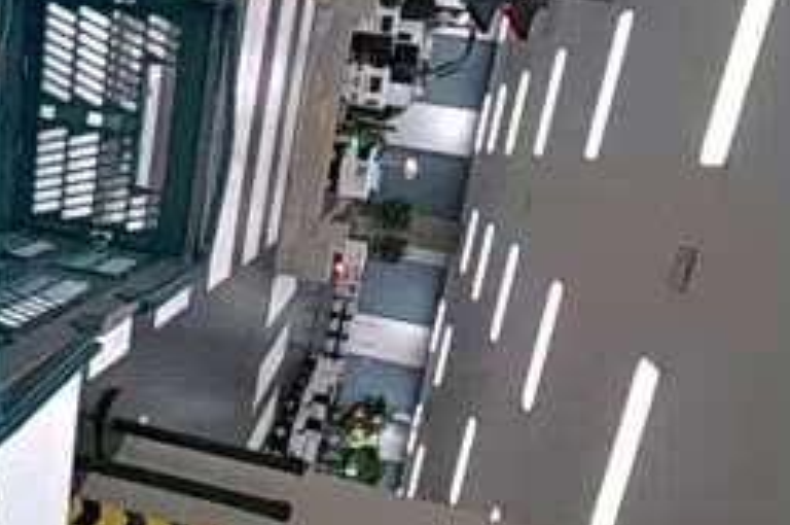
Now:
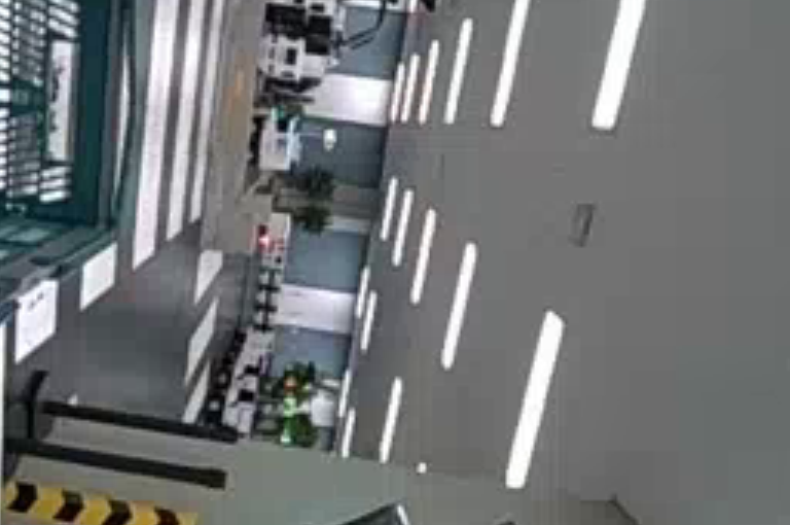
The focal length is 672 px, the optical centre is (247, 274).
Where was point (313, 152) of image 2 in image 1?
[392, 181]
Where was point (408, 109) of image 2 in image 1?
[494, 140]
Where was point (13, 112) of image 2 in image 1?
[104, 137]
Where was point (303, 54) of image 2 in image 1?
[388, 82]
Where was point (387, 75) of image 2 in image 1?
[473, 105]
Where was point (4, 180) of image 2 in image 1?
[91, 206]
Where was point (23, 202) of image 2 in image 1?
[108, 229]
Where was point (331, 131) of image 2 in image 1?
[412, 160]
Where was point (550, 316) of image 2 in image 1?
[644, 364]
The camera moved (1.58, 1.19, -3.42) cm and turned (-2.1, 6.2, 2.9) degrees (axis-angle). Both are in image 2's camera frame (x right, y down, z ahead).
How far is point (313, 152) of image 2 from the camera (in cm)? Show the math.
In image 1: (392, 181)
Lens distortion: small
Corrected for the turn = (392, 181) rotated by (2.1, -6.2, -2.9) degrees = (313, 152)
Parallax in x = 313 - 313 = 0 px, too small to triangulate
Depth by eye ≈ 1136.4 cm
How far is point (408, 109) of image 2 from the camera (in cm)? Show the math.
In image 1: (494, 140)
Lens distortion: small
Corrected for the turn = (494, 140) rotated by (2.1, -6.2, -2.9) degrees = (409, 109)
Parallax in x = 409 - 408 = 1 px, too small to triangulate
Depth by eye ≈ 1053.9 cm
